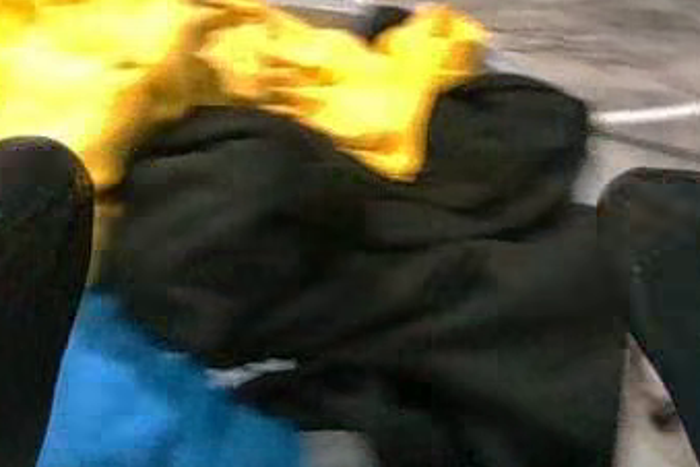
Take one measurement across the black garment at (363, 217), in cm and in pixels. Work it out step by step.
Actual size ≈ 19.8 cm
Edges: (201, 111), (617, 384)
Size in pixels = √((617 − 201)² + (384 − 111)²) = 498 px
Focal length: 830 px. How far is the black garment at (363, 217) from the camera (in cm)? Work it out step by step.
Distance = focal length × actual size / size in pixels = 830 × 19.8 / 498 = 33.0 cm
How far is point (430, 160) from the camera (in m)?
0.455
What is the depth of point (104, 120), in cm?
30.9
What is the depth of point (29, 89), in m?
0.323
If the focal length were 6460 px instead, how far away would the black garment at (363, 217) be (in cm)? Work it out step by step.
Distance = focal length × actual size / size in pixels = 6460 × 19.8 / 498 = 256.8 cm
